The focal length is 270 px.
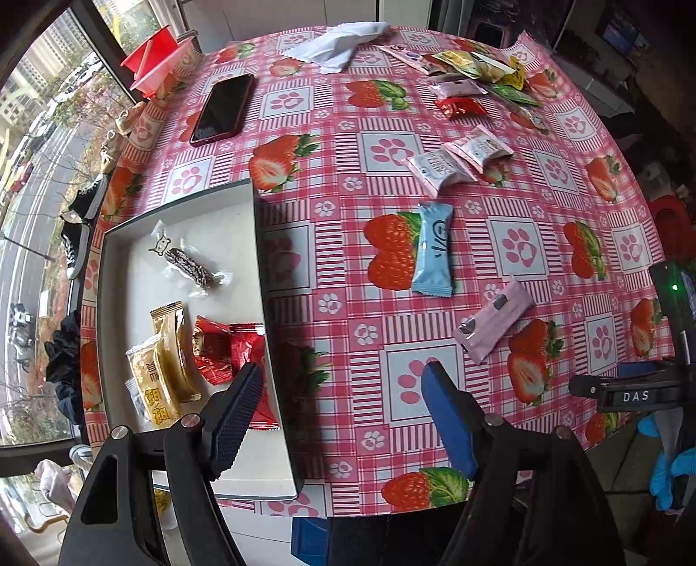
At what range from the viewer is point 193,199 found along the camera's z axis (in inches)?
9.02

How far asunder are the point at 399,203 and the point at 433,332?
0.422 ft

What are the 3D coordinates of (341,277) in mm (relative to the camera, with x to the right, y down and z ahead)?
(0, -17, 233)

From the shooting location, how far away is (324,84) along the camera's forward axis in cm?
29.5

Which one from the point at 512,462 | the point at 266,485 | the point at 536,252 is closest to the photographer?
the point at 512,462

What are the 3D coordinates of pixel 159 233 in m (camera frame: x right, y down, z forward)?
(-0.208, -0.073, 0.249)

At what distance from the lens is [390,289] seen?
231 mm

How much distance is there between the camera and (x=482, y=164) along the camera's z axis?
0.239 meters

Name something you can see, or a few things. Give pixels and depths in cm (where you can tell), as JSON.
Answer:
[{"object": "blue packet", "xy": [433, 250], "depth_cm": 22.1}, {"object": "red container", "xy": [152, 61]}, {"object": "grey box", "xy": [255, 270]}, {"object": "phone", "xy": [224, 109], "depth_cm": 28.5}, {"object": "red packet", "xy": [226, 348], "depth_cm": 20.9}, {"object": "white cloth", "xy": [339, 44]}]

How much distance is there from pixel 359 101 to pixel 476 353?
0.328 metres

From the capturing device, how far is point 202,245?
24.4cm

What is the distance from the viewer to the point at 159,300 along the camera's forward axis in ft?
0.764

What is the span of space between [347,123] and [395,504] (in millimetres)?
408

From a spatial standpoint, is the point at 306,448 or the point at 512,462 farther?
the point at 306,448

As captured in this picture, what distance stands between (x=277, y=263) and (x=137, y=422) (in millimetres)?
238

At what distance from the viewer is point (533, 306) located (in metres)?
0.221

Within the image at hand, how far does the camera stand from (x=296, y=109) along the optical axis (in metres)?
0.286

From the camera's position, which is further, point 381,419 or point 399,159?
point 399,159
